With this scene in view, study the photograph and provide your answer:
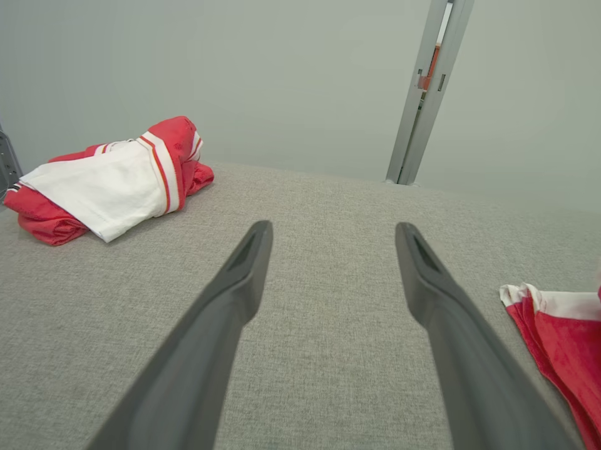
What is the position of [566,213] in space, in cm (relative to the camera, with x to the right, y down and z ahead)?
(40.2, -1.7, 42.5)

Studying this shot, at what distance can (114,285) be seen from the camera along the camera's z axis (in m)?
0.240

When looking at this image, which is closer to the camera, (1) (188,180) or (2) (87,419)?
(2) (87,419)

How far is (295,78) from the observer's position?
0.643 metres

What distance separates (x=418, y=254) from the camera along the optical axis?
0.087m

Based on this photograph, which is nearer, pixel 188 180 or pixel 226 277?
pixel 226 277

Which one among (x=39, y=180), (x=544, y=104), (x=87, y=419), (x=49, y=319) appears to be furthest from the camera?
(x=544, y=104)

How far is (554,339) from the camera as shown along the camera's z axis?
0.206m

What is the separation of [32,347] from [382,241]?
10.97 inches

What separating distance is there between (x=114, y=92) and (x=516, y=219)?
82.3cm

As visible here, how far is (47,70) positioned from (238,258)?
87.6 cm

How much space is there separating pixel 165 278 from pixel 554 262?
0.383m

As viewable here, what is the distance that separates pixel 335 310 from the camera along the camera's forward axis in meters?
0.233

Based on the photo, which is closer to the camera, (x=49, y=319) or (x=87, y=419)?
(x=87, y=419)

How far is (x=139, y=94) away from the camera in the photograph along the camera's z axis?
2.277ft

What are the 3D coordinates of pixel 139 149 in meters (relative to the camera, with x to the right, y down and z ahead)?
(-0.168, -0.080, 0.328)

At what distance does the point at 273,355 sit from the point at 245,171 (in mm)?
276

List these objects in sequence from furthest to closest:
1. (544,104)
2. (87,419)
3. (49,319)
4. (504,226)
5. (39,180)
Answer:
(544,104), (504,226), (39,180), (49,319), (87,419)

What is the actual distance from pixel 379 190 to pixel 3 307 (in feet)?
1.276

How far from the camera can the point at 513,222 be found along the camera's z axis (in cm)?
37.3

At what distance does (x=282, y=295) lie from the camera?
0.241 m

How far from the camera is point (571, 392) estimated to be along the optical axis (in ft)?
0.595

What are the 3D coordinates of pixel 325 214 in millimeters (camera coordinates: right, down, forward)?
(28, -12, 340)
